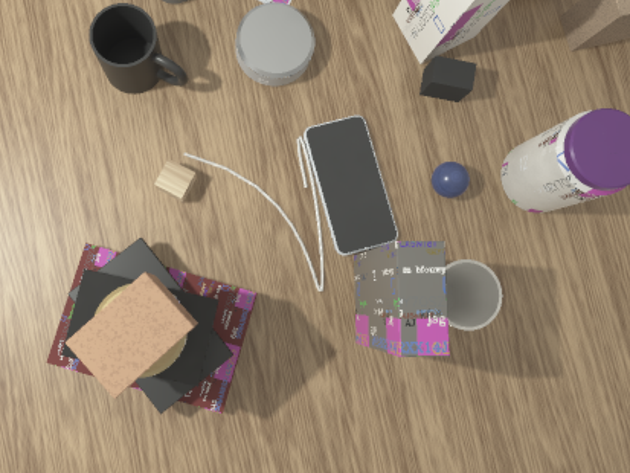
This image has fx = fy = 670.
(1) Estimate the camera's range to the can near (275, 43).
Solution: 70 cm
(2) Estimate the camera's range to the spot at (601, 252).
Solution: 77 cm
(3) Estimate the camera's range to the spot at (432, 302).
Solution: 55 cm
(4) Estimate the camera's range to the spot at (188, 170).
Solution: 68 cm
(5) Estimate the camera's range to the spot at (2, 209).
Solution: 68 cm
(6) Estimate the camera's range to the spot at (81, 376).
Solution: 68 cm
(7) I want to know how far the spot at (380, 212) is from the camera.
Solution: 73 cm
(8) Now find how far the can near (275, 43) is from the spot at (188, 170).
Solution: 16 cm
